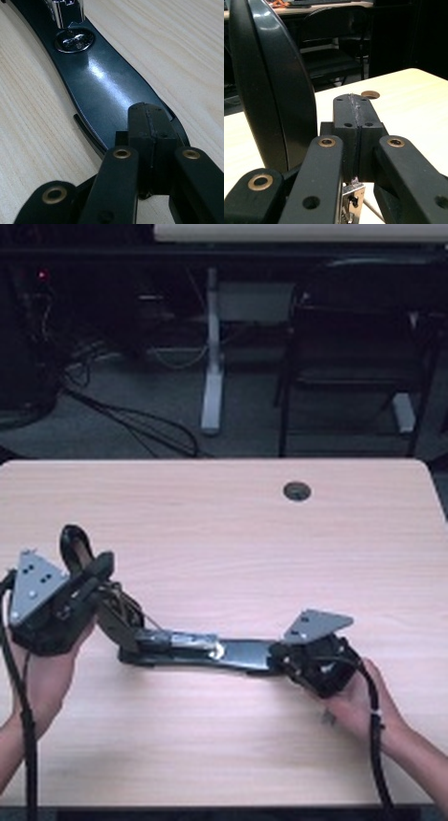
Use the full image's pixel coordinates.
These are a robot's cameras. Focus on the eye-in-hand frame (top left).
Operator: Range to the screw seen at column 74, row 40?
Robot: 5.8 in
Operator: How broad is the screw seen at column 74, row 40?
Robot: 1.0 in
